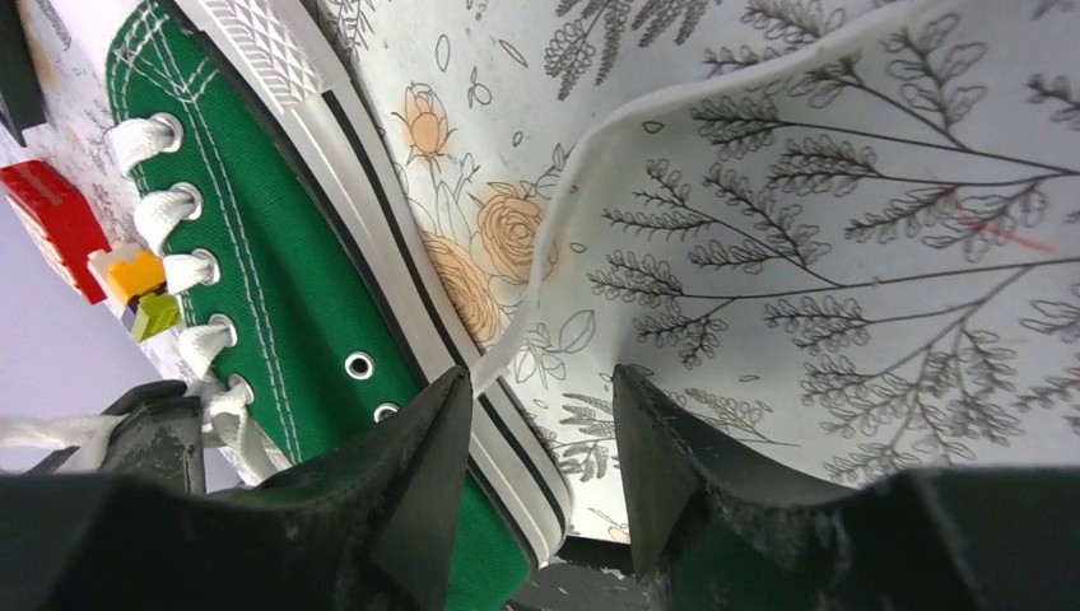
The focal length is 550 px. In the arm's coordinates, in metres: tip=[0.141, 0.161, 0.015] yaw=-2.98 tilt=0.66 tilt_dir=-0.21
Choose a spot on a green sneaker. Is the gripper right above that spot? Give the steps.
Green sneaker: pixel (275, 219)
Spot straight below the gripper: (573, 349)
Offset right in the image ~ -0.070 m
Offset up in the image ~ 0.037 m
Image right, in the arm's axes = (cos(yaw), sin(yaw)) = (cos(-2.98), sin(-2.98)) = (-0.987, -0.161)
Image up, in the arm's axes = (-sin(yaw), cos(yaw)) = (0.161, -0.987)
Move = offset right * image right + offset up * image up = -0.070 * (-0.987, -0.161) + 0.037 * (0.161, -0.987) = (0.075, -0.025) m
Goal = tip + move = (0.141, 0.161) + (0.075, -0.025) = (0.216, 0.136) m
Length of the move = sqrt(0.075**2 + (-0.025)**2) = 0.079 m
Lined up (within 0.02 m)? 0.079 >= 0.02, so no
